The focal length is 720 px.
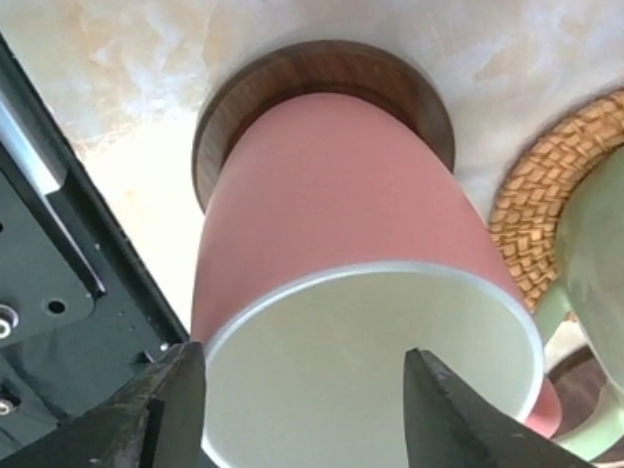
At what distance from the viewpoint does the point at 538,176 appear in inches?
10.11

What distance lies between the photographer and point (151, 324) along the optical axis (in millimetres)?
288

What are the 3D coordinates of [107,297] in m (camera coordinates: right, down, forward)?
(-0.080, 0.025, 0.277)

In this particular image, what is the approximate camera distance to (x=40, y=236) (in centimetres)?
25.3

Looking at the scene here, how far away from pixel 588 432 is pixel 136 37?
18.4 cm

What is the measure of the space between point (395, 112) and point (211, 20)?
0.210 ft

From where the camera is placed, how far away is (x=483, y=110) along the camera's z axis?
0.807 feet

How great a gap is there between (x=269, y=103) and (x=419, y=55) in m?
0.050

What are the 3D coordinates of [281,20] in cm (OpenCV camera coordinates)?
(-0.9, -6.5, 22.1)

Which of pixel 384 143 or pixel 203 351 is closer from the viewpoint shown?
pixel 203 351

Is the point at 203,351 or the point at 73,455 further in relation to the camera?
the point at 203,351

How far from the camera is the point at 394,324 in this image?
7.81 inches

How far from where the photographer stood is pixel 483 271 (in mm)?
149

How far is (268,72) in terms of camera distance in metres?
0.224

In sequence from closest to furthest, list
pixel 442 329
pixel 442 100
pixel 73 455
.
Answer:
pixel 73 455 → pixel 442 329 → pixel 442 100

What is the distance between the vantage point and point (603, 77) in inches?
9.56

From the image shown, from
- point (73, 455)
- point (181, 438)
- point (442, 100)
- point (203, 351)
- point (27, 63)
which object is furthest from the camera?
point (442, 100)

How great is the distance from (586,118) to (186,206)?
141 millimetres

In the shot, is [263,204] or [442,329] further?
[442,329]

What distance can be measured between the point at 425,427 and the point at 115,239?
0.602 ft

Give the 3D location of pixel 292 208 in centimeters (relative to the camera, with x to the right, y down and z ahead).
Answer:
(-0.4, -0.6, 16.0)

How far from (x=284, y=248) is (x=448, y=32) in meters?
0.114

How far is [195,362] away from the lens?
0.134 metres
